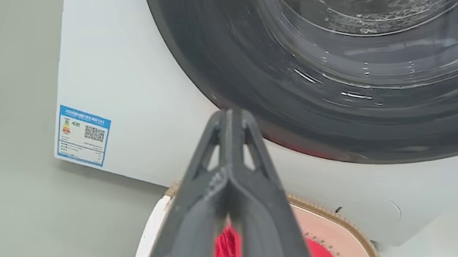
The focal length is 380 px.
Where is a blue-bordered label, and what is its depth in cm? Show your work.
Location: (85, 128)
Edge pixels: (58, 130), (107, 142)
Apparent span = √((107 − 58)² + (142 − 130)²) = 50 px
Actual span ≈ 7.3 cm
Depth = focal length × actual span ÷ apparent span = 380 × 7.3 ÷ 50 = 55.5 cm
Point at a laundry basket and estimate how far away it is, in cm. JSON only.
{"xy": [327, 230], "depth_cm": 52.2}
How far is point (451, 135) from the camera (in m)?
0.447
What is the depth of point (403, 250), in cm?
75.0
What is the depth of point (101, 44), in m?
0.435
